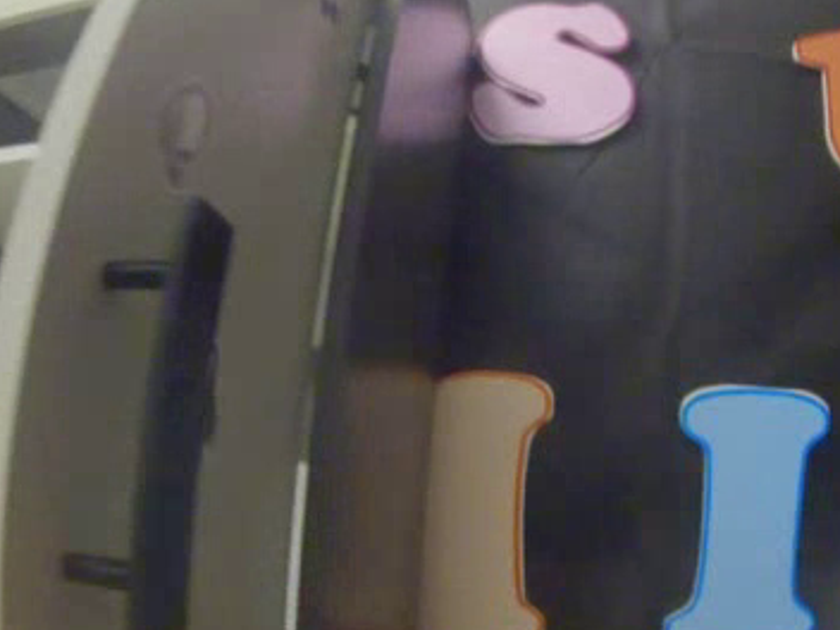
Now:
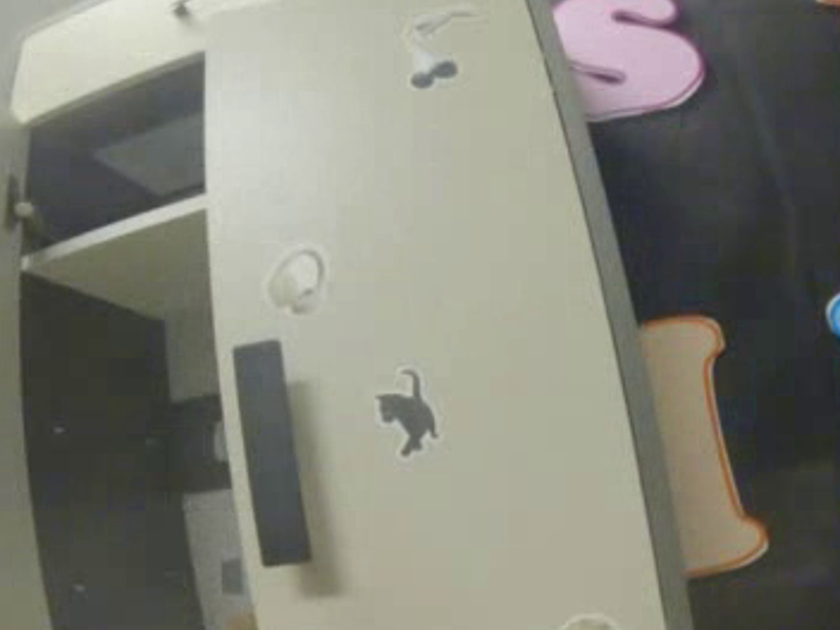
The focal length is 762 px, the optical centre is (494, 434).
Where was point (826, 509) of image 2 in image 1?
[622, 616]
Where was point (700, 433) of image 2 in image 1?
[494, 504]
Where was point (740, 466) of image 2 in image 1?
[535, 549]
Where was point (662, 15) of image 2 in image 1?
[611, 43]
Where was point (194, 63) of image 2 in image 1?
[80, 11]
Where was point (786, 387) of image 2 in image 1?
[613, 477]
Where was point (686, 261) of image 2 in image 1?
[540, 314]
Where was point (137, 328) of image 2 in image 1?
out of view
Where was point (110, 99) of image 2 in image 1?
out of view
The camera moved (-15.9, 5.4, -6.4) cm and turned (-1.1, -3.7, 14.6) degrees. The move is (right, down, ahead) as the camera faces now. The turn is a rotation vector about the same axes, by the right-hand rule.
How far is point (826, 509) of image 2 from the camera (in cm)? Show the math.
In image 1: (622, 616)
Lens distortion: too large to triangulate
Depth by eye ≈ 79.4 cm
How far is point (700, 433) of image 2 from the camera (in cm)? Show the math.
In image 1: (494, 504)
Lens distortion: too large to triangulate
Depth by eye ≈ 81.4 cm
